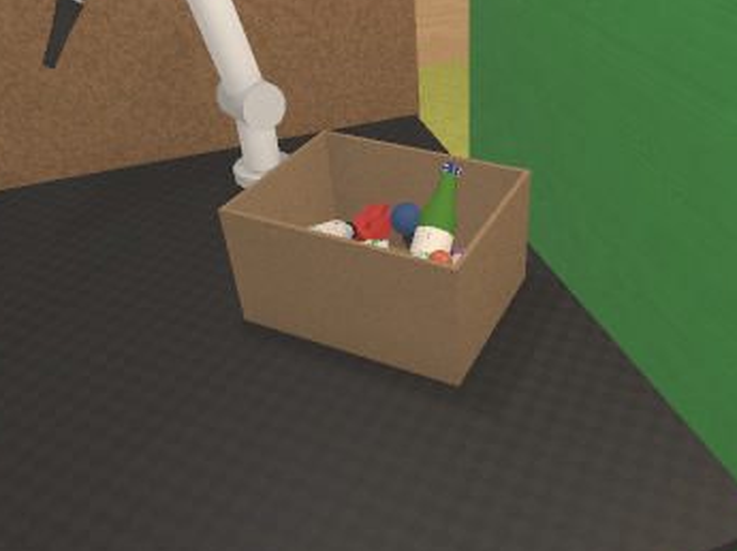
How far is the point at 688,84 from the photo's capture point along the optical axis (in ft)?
3.463

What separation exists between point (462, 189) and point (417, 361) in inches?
12.85

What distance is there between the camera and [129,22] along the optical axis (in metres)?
1.595

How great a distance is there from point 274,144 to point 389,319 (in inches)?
26.64

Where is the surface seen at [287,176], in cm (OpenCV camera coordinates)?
(-13.5, -17.0, 126.6)

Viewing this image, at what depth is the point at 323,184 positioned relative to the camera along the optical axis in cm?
137.5

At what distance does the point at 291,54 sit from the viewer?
1.724 metres

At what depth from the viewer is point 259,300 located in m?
1.223

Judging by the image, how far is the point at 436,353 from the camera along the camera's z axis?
42.56 inches

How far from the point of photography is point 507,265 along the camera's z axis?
3.869ft

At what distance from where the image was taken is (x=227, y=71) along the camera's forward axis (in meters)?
1.487

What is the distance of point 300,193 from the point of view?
4.309 feet

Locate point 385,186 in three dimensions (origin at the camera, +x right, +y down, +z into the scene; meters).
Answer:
(0.034, -0.162, 1.336)

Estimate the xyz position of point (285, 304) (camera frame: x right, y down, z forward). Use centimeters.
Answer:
(-13.1, 4.7, 119.5)

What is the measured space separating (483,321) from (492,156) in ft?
2.770
